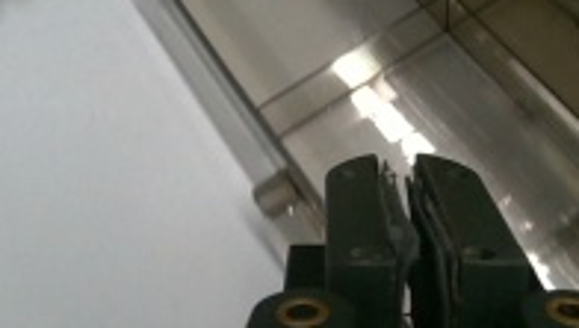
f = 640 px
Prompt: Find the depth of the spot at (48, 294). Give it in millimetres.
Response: 179 millimetres.

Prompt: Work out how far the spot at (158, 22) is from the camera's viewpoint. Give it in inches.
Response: It's about 8.6 inches away.

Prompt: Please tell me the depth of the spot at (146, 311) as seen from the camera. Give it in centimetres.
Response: The camera is 17.1 centimetres from the spot at (146, 311).

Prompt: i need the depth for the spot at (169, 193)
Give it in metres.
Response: Depth: 0.186 metres.

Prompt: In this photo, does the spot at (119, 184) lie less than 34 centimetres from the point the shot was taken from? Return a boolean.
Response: True

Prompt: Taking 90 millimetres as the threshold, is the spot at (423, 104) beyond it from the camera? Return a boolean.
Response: True

